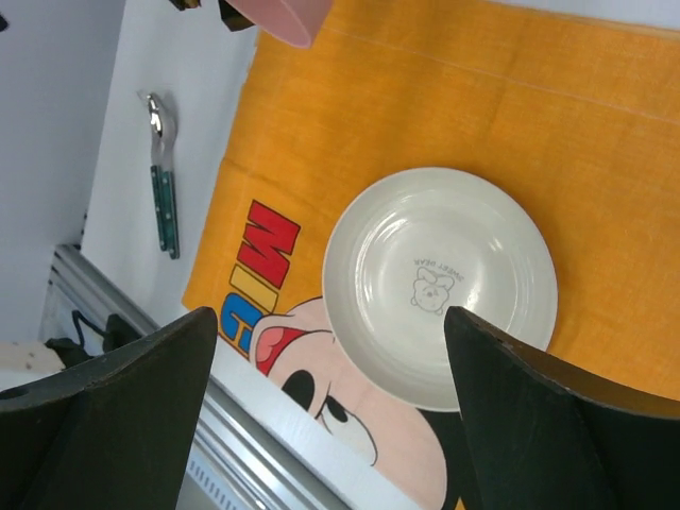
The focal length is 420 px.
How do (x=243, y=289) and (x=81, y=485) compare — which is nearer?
(x=81, y=485)

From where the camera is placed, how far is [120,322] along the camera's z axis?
62.8 cm

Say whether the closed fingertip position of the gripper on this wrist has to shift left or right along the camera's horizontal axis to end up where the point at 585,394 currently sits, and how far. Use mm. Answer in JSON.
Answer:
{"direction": "right", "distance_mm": 49}

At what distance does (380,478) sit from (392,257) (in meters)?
0.219

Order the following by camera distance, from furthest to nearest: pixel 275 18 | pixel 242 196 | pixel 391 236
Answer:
pixel 242 196, pixel 391 236, pixel 275 18

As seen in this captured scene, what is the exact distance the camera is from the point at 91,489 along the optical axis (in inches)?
2.91

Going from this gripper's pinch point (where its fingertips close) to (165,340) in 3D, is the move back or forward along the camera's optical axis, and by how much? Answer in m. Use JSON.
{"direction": "back", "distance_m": 0.042}

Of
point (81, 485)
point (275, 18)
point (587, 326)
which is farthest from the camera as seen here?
point (587, 326)

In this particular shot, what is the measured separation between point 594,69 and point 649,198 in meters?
0.097

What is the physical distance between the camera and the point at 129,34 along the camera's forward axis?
577mm

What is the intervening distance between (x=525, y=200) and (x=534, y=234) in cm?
3.5

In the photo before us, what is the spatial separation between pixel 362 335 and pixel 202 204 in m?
0.269

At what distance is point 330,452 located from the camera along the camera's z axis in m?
0.436

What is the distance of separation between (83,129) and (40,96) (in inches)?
2.93

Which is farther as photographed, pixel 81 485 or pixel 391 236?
pixel 391 236

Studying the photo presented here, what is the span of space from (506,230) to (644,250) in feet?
0.291

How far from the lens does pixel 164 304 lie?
575 mm

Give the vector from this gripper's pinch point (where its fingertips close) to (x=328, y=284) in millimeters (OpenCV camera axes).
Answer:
(-7, 4, 243)

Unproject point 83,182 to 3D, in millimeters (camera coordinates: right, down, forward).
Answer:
(-449, -134, 721)

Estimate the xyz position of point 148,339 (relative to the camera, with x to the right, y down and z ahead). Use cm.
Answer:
(-5.1, 2.1, 10.9)

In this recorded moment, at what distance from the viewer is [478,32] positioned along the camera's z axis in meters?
0.326

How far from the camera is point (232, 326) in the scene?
0.502 meters

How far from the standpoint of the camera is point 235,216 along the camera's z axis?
485 millimetres

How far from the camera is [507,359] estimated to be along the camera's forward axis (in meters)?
0.097

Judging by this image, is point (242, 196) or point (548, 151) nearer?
point (548, 151)

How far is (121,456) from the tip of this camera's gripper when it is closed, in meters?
0.079

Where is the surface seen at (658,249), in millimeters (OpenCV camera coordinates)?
(211, -6, 273)
